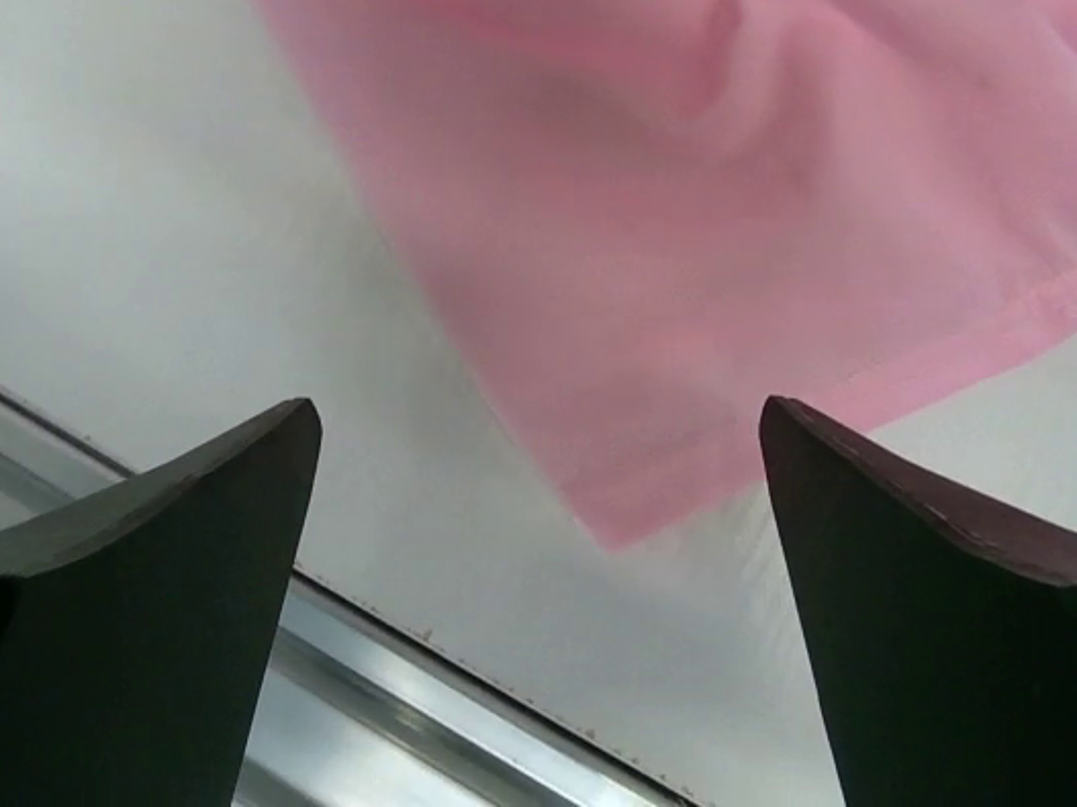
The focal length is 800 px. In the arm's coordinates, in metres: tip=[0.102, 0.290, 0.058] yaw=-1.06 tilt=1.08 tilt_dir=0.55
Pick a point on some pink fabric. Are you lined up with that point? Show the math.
Pink fabric: at (720, 117)
Where the gripper would land, going straight down: (553, 435)
Offset right in the picture ≈ 0.043 m
Offset up in the picture ≈ 0.080 m
Picture right, in the arm's axes = (cos(yaw), sin(yaw)) = (cos(-1.06), sin(-1.06)) = (0.489, -0.872)
Picture up, in the arm's axes = (-sin(yaw), cos(yaw)) = (0.872, 0.489)
Move = offset right · picture right + offset up · picture up = 0.043 · (0.489, -0.872) + 0.080 · (0.872, 0.489) = (0.091, 0.002) m
Target = tip + move = (0.102, 0.290) + (0.091, 0.002) = (0.193, 0.292) m
Length of the move = √(0.091² + 0.002²) = 0.091 m
Lined up (within 0.02 m)? 0.091 ≥ 0.02, so no
